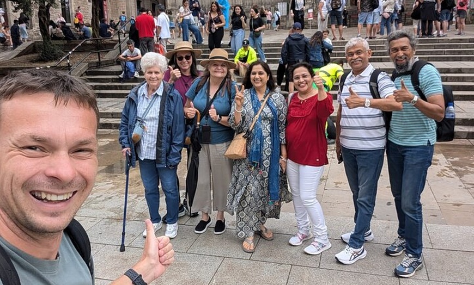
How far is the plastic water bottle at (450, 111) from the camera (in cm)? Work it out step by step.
Endpoints: (450, 102), (449, 118)
Physical size ≈ 13.2 cm
Apparent size = √((450 - 449)² + (118 - 102)²) = 16 px
Focal length ≈ 390 px
Depth = focal length × physical size / apparent size = 390 × 13.2 / 16 = 321.8 cm
